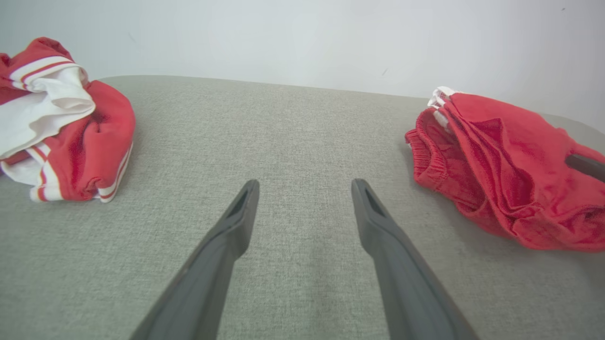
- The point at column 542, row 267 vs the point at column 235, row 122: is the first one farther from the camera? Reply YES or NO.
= NO
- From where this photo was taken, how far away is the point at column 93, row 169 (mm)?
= 158
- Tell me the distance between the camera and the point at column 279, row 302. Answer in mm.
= 141
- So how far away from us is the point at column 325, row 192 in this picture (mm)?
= 200
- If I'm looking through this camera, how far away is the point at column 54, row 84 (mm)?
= 190
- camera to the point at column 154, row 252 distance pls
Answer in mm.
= 152
